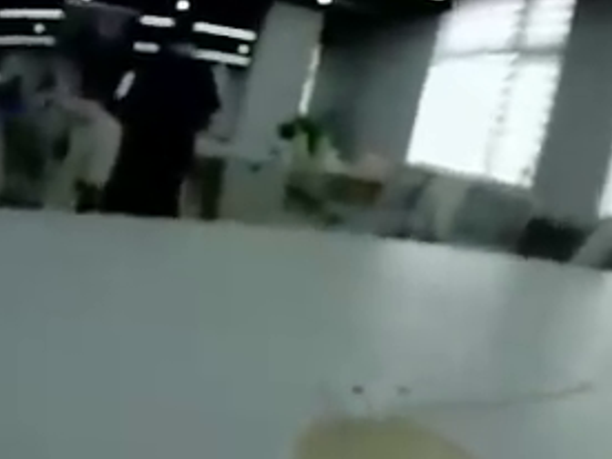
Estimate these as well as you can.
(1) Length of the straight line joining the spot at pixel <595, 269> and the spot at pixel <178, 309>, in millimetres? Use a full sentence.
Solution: Measured point to point, the spot at pixel <595, 269> and the spot at pixel <178, 309> are 1298 millimetres apart.
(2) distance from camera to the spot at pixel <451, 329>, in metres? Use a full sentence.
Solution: Looking through the camera, the spot at pixel <451, 329> is about 0.509 metres away.
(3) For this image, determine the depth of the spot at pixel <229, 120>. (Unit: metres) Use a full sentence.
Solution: The range from the camera to the spot at pixel <229, 120> is 5.352 metres.
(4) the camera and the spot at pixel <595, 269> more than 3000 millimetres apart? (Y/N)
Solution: N.
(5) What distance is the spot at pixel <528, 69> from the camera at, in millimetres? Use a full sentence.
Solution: Relative to the camera, the spot at pixel <528, 69> sits at a depth of 3174 millimetres.
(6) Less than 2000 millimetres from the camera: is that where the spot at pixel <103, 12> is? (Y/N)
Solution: N.
